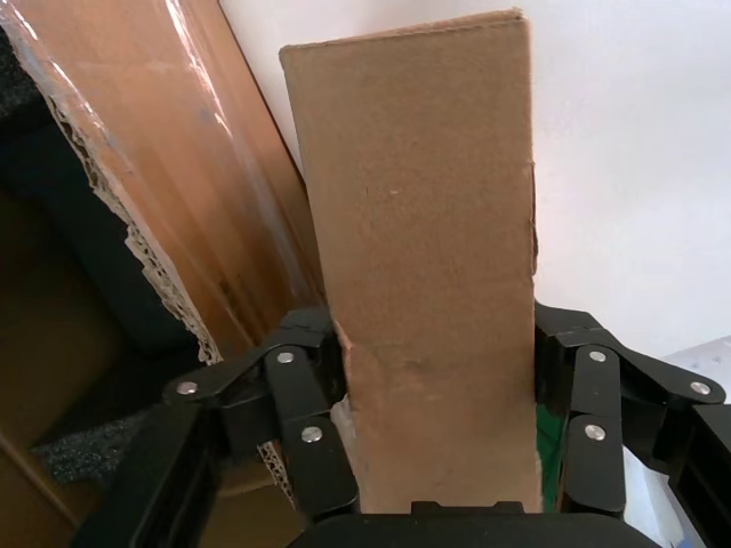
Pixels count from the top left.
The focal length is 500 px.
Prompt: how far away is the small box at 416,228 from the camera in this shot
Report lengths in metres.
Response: 0.118 m.

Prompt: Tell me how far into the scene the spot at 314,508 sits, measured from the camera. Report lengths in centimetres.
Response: 7.8 cm.

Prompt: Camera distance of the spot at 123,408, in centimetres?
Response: 43.7 cm.

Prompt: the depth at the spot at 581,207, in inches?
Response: 13.1 in.

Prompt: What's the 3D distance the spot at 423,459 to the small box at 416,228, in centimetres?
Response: 6.8 cm.

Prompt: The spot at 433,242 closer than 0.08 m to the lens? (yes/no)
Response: No.

